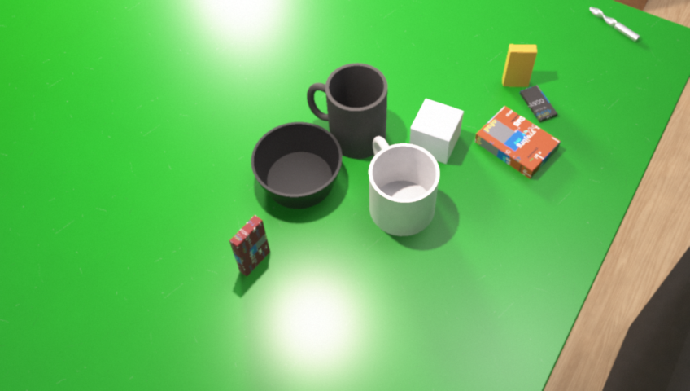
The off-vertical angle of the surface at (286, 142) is 15 degrees.
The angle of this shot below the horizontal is 58 degrees.
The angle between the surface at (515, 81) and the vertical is 0 degrees.
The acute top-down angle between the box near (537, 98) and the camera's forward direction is 19 degrees.
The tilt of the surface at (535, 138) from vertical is 90 degrees.
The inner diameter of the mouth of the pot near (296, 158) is 11 centimetres.
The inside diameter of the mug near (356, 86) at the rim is 7 centimetres.
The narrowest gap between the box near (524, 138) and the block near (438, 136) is 2 centimetres.
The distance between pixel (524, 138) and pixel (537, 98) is 8 centimetres.
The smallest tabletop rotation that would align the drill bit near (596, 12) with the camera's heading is 38 degrees.
